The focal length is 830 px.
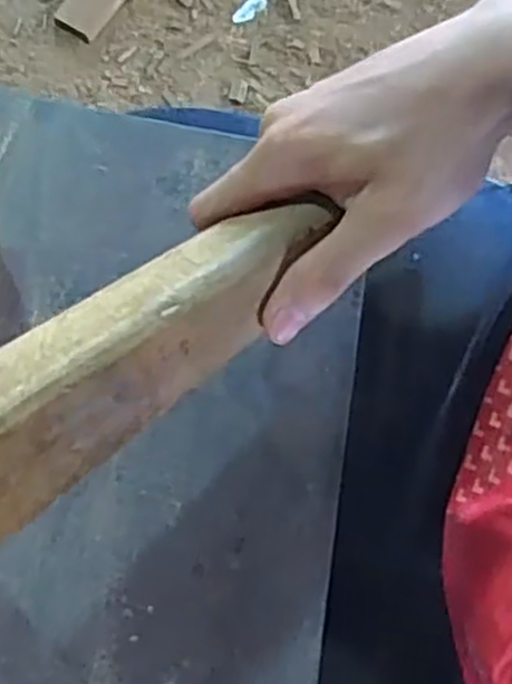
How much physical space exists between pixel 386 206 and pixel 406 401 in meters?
0.186

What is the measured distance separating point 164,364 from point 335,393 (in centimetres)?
12.1

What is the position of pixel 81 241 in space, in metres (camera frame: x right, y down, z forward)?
(-0.087, -0.050, 0.406)

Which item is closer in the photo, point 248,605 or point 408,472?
point 248,605

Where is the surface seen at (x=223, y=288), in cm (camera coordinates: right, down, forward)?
(-1.2, -2.0, 30.5)

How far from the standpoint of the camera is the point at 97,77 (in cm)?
126.1

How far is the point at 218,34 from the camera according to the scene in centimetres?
130.2

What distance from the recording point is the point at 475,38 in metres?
0.307

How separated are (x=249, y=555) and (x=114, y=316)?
0.456 ft

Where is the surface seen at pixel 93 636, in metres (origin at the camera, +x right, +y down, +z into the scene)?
(-0.069, 0.120, 0.370)

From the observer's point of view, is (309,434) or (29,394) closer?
(29,394)

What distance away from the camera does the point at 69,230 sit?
40.6cm

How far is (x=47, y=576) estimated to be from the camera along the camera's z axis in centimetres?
37.2

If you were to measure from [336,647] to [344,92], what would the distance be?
0.944 ft

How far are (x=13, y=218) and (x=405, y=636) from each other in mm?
288

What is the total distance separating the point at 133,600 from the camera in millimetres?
374

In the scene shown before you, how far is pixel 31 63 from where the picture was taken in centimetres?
125.2

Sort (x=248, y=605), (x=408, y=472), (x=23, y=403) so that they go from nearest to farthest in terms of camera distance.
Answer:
(x=23, y=403) < (x=248, y=605) < (x=408, y=472)

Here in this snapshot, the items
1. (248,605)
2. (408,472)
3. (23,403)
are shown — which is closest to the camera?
(23,403)

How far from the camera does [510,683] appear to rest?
0.399 m

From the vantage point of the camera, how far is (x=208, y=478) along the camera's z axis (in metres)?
0.388

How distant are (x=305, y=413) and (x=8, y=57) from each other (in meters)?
1.068
